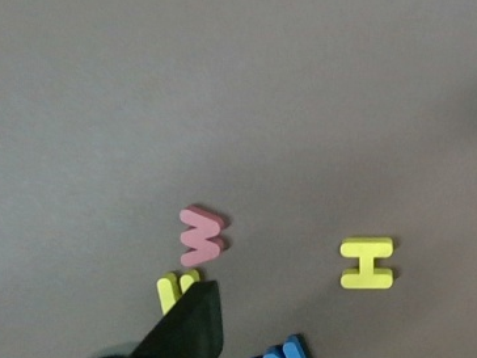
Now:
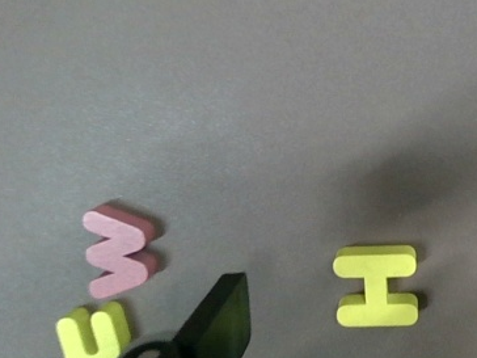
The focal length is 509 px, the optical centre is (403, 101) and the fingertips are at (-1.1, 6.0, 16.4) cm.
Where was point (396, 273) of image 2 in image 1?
[380, 254]
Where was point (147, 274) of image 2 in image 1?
[219, 251]
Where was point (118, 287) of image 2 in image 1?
[199, 259]
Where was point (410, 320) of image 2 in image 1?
[388, 284]
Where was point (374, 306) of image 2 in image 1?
[365, 275]
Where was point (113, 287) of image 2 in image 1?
[196, 259]
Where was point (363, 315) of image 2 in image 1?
[358, 280]
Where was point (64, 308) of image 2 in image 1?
[163, 271]
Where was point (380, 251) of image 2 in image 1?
[371, 240]
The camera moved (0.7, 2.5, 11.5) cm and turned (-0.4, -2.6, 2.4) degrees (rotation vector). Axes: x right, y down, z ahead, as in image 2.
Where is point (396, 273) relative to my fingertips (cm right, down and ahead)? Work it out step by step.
Match in image 1: (380, 254)
Lens distortion: small
Corrected for the turn = (380, 254) rotated by (0.4, 2.6, -2.4) degrees = (409, 250)
Shift in y = 250 - 273 = -23 px
Pixels from centre = 250 - 101 = 149 px
Depth = (focal length * move down - pixels from centre * move ahead) / shift = (509 * 2.5 - 149 * 11.5) / (-23) = (1272.5 - 1713.5) / (-23) = -441 / (-23) = 19.2 cm
Right of the camera = (x - centre x) * depth / focal length = (396 - 403) * 19.2 / 509 = -0.3 cm
Down from the camera = (y - centre y) * depth / focal length = (273 - 101) * 19.2 / 509 = 6.5 cm
From the fingertips = (right, down, depth) - fingertips = (-0.3, 6.5, 19.2) - (-1.1, 6.0, 16.4) = (0.8, 0.5, 2.8) cm
Would the fingertips close on that exact spot? no
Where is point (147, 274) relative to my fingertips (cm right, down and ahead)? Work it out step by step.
Match in image 1: (219, 251)
Lens distortion: small
Corrected for the turn = (219, 251) rotated by (0.4, 2.6, -2.4) degrees = (251, 252)
Shift in x = 251 - 147 = 104 px
Pixels from centre = 251 - 403 = -152 px
Depth = (focal length * move right - pixels from centre * move ahead) / shift = (509 * 0.7 - (-152) * 11.5) / 104 = (356.3 - (-1748)) / 104 = 2104.3 / 104 = 20.2 cm
Right of the camera = (x - centre x) * depth / focal length = (147 - 403) * 20.2 / 509 = -10.2 cm
Down from the camera = (y - centre y) * depth / focal length = (274 - 101) * 20.2 / 509 = 6.9 cm
From the fingertips = (right, down, depth) - fingertips = (-10.2, 6.9, 20.2) - (-1.1, 6.0, 16.4) = (-9.1, 0.9, 3.8) cm
Would the fingertips close on that exact spot? no
